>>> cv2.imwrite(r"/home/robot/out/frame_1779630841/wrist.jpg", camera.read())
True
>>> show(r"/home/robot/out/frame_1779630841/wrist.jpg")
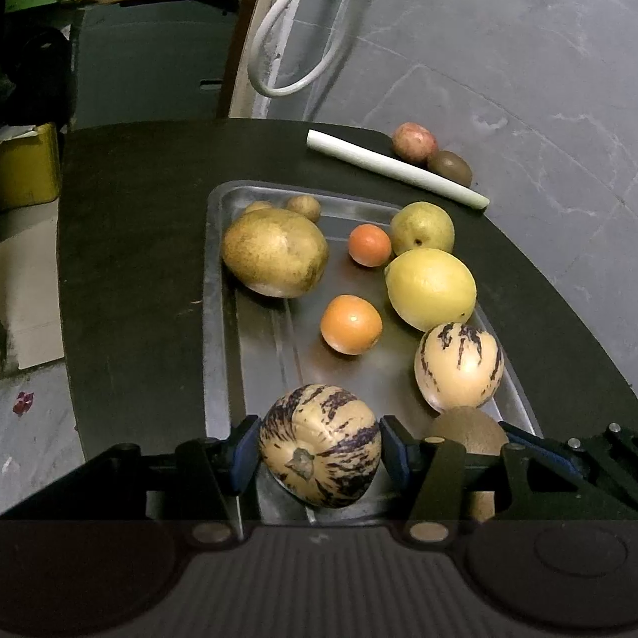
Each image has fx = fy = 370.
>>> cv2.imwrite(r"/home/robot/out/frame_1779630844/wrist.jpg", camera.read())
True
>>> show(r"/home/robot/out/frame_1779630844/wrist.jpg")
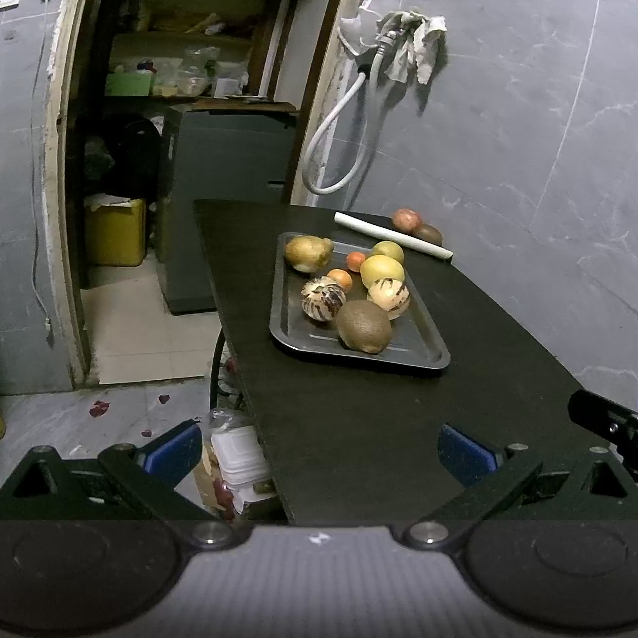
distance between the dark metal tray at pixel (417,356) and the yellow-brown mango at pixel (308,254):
0.196 m.
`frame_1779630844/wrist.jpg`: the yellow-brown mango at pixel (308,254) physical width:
0.063 m.
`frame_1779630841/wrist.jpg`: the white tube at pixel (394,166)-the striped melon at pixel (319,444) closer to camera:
The striped melon.
